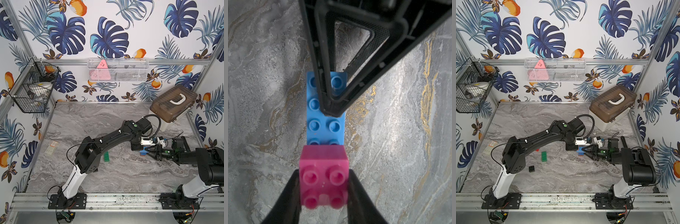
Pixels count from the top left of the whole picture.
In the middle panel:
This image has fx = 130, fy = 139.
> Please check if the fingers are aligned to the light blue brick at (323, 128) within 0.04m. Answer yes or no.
yes
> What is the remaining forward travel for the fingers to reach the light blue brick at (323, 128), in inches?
0.8in
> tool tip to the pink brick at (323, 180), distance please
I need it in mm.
16mm
